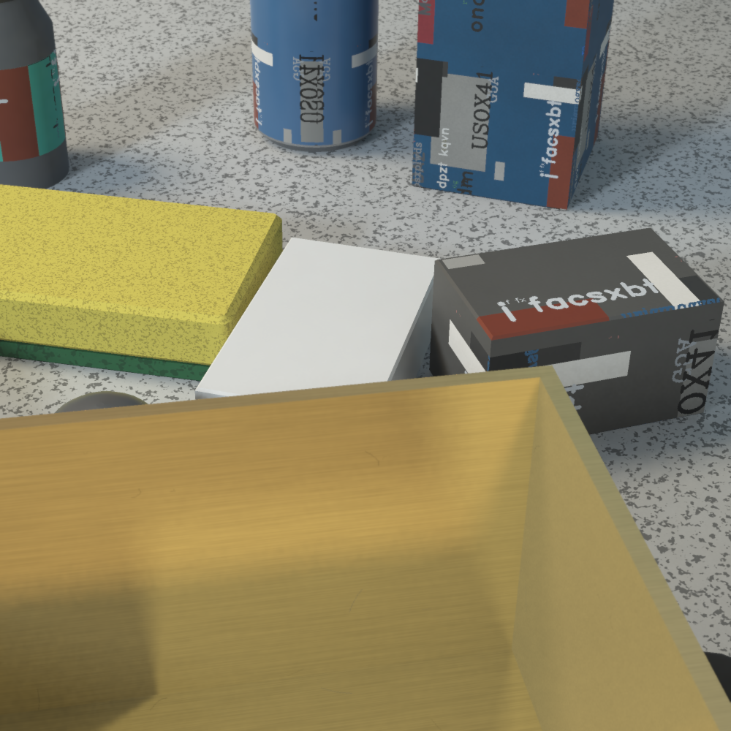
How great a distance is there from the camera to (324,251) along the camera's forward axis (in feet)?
1.557

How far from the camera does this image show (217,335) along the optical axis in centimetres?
44.0

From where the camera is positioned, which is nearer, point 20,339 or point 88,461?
point 88,461

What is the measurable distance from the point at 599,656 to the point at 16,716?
0.141 metres

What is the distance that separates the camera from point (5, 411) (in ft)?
1.436

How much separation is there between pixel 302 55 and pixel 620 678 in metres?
0.356

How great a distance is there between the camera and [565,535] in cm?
29.8

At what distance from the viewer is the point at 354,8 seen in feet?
1.835

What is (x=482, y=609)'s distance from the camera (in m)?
0.343

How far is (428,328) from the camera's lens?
0.465m

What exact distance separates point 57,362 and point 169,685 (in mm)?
153

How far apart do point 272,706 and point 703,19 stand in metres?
0.513

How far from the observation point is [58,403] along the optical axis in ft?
1.447

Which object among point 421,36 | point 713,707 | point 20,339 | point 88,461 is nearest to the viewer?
point 713,707

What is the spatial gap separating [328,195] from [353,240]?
0.125ft

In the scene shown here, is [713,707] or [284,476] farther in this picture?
[284,476]

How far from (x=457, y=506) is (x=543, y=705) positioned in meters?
0.052

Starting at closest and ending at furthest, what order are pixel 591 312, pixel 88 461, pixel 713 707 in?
pixel 713 707, pixel 88 461, pixel 591 312

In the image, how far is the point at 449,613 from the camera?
342 mm

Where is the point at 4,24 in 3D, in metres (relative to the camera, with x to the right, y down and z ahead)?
(-0.135, -0.127, 0.522)

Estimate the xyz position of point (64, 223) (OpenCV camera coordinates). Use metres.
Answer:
(-0.104, -0.049, 0.486)

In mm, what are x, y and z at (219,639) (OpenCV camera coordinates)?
(-35, 65, 332)
